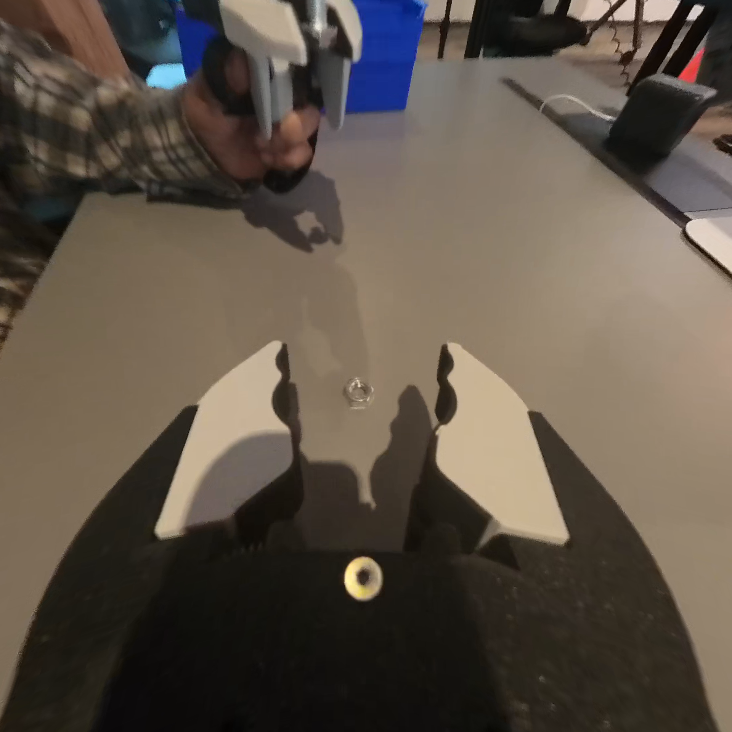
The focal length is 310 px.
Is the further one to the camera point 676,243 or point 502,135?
point 502,135

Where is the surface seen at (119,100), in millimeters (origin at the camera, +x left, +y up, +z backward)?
(214, 231, -266)

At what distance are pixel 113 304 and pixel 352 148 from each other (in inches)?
12.68

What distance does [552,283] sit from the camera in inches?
10.13

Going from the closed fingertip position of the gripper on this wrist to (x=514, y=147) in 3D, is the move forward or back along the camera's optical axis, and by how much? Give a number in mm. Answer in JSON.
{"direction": "forward", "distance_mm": 252}

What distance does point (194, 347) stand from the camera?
0.698 ft

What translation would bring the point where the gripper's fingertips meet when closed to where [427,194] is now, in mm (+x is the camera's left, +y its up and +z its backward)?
(-66, 175, -186)

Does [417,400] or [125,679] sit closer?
[125,679]

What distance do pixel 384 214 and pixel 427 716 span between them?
0.332 m

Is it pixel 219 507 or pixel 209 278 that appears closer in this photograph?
pixel 219 507

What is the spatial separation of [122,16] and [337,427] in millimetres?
2718

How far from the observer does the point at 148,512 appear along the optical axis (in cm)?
6.2

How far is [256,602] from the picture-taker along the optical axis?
0.046 metres

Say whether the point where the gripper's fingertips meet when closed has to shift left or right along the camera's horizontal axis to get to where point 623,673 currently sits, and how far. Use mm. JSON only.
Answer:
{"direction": "right", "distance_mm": 34}

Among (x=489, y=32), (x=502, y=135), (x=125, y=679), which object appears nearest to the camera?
(x=125, y=679)

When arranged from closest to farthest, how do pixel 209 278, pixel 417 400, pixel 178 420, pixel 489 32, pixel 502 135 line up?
pixel 178 420
pixel 417 400
pixel 209 278
pixel 502 135
pixel 489 32

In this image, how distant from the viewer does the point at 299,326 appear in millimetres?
226

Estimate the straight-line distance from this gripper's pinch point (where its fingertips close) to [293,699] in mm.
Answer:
117

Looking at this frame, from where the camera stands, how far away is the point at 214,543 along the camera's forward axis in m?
0.058

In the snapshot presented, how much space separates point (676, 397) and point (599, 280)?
111 mm

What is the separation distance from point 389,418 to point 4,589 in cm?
19.6

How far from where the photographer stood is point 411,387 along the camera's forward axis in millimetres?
201

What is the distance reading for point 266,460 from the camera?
73mm

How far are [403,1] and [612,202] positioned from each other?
39.0 centimetres

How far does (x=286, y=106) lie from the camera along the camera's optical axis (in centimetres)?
21.8

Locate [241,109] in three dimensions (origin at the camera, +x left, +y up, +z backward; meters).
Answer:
(0.083, 0.171, -0.204)

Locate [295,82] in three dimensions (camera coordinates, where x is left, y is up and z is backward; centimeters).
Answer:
(4.9, 19.9, -21.5)
